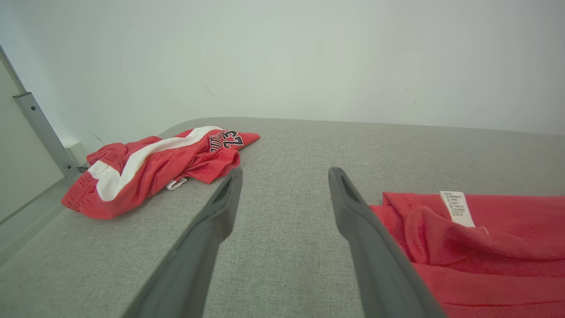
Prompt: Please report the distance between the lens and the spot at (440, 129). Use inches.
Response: 16.0 inches

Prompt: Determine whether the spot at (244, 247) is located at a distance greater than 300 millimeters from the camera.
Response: no

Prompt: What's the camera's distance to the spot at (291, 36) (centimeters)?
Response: 51.6 centimeters

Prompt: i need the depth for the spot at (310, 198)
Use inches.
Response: 9.7 inches

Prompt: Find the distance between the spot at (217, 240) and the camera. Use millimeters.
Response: 79 millimeters

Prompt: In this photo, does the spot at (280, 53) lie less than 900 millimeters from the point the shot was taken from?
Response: yes

